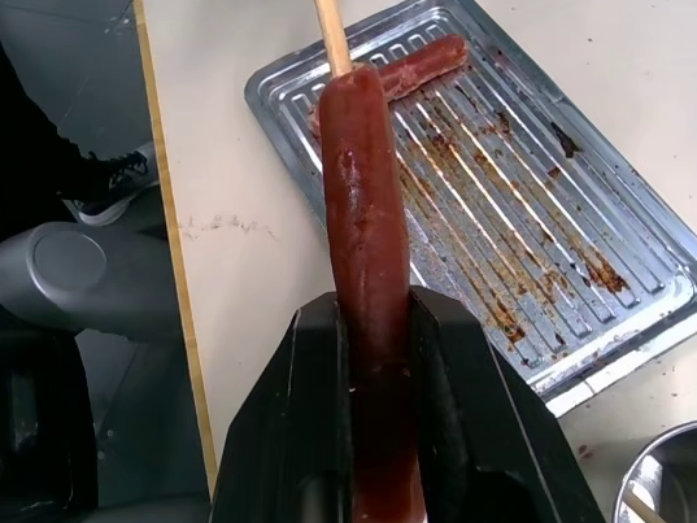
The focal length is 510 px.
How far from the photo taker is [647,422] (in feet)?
0.728

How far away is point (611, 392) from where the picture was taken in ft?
0.747

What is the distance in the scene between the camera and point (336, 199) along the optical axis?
0.096 metres

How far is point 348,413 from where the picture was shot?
2.61 inches

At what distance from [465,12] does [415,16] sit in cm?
2.7

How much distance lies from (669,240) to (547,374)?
0.085 meters

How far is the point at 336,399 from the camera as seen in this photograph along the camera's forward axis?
65 millimetres

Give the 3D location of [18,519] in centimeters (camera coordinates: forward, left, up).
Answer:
(31.6, 20.1, -15.8)

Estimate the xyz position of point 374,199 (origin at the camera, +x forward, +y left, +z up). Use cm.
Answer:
(9.4, -0.5, 1.1)

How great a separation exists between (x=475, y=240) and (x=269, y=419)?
19.6 cm

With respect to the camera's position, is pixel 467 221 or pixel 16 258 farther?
pixel 16 258

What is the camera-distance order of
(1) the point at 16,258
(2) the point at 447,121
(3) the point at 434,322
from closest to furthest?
(3) the point at 434,322 → (2) the point at 447,121 → (1) the point at 16,258

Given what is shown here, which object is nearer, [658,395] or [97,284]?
[658,395]

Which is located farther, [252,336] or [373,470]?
[252,336]

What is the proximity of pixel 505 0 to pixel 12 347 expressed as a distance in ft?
1.300

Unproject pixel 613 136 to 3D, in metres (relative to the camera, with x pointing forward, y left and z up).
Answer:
(0.262, -0.134, 0.063)

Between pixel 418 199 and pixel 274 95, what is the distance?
0.099m

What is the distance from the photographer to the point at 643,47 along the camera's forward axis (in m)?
0.276

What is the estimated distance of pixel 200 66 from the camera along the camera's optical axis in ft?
0.996

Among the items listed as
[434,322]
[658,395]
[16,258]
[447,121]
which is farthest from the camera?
[16,258]

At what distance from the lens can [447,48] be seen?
264 mm

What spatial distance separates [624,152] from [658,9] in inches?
3.64

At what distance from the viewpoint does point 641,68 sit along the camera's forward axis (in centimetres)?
27.2
